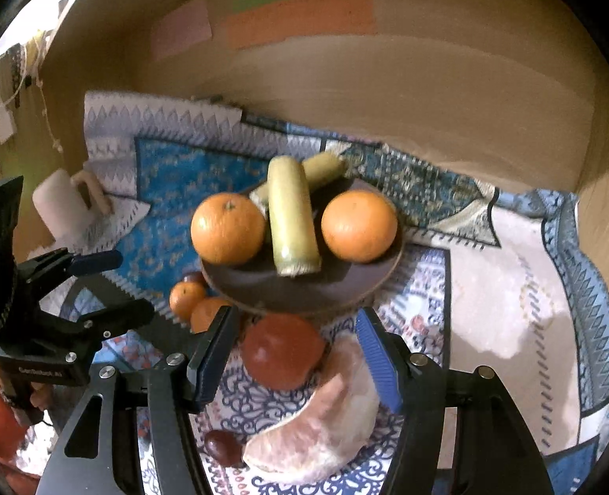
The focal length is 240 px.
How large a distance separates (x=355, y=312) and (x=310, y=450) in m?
0.106

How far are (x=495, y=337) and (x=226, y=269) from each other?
0.235 meters

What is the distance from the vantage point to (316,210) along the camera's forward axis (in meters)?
0.260

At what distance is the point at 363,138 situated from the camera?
29.6cm

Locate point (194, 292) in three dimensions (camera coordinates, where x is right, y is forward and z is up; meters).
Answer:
(-0.086, 0.176, -0.035)

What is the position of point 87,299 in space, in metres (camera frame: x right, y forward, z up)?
(-0.240, 0.186, -0.057)

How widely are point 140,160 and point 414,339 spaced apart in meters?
0.384

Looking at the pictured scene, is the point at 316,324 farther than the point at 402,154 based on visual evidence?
No

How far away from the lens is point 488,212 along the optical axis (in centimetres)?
24.8

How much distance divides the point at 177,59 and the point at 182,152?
213 mm

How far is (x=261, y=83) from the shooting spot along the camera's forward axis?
0.290 m

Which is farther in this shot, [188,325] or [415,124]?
[415,124]

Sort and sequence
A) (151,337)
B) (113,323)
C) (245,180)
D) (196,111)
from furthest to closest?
(245,180)
(196,111)
(151,337)
(113,323)

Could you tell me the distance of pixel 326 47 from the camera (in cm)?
22.4

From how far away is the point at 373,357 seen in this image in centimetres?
8.9

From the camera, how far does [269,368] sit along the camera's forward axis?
120 mm

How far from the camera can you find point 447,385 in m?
0.063

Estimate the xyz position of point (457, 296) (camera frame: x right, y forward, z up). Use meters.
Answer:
(0.130, 0.174, -0.041)

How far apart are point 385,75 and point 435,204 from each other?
0.171m

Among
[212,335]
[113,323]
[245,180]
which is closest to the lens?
[212,335]

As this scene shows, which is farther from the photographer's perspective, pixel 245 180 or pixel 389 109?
pixel 245 180

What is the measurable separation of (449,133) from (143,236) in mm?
414

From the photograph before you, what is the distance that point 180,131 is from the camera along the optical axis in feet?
0.825
